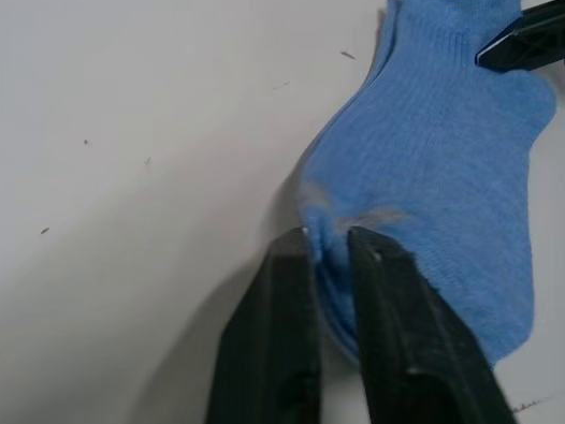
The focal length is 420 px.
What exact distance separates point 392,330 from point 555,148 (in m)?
0.195

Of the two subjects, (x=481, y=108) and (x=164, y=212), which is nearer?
(x=164, y=212)

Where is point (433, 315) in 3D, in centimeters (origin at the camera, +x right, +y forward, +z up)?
(2.4, 6.9, -1.7)

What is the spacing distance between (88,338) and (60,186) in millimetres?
41

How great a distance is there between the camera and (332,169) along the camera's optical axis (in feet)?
0.427

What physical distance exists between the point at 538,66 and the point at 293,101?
0.144 meters

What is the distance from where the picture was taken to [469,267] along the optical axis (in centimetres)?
12.2

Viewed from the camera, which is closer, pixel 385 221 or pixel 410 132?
pixel 385 221

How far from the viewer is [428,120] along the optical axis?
0.552 ft

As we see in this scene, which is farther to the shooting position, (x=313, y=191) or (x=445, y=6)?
(x=445, y=6)

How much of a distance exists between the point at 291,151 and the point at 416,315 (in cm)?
8.8

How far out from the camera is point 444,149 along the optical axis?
0.160 metres

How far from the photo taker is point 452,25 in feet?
0.693

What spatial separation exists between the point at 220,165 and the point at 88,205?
0.039 meters

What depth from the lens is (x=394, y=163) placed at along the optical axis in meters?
0.144

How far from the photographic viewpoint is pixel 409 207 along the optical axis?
0.131 meters

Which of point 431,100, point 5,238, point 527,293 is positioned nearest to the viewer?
point 5,238

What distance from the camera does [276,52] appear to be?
0.576 feet

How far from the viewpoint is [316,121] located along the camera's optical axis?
0.159 m

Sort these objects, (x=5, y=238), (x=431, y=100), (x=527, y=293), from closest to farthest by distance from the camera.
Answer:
(x=5, y=238) < (x=527, y=293) < (x=431, y=100)

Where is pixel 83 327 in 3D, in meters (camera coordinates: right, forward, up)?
(-0.044, 0.094, -0.025)

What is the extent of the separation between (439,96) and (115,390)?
164 mm

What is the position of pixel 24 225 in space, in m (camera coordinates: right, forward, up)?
(-0.062, 0.102, -0.003)
